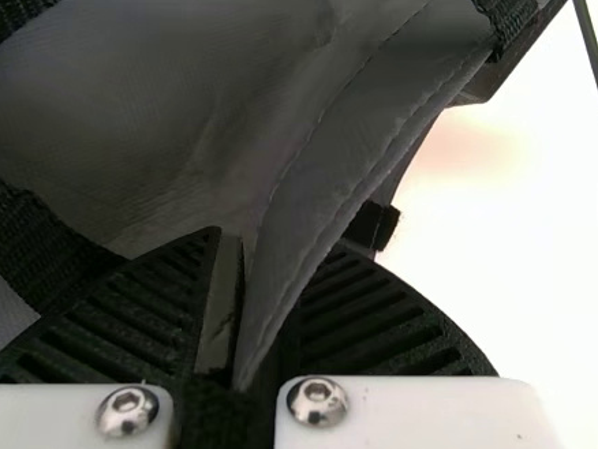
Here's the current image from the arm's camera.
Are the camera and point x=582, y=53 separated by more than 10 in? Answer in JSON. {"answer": true}
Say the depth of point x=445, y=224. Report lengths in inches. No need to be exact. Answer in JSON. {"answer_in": 15}
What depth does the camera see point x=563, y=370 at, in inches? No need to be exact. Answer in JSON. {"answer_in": 16}
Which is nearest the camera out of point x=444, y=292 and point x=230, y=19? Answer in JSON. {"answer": "point x=230, y=19"}
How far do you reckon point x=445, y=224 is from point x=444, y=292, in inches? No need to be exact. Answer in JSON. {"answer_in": 2}
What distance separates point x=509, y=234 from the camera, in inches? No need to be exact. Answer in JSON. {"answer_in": 16}
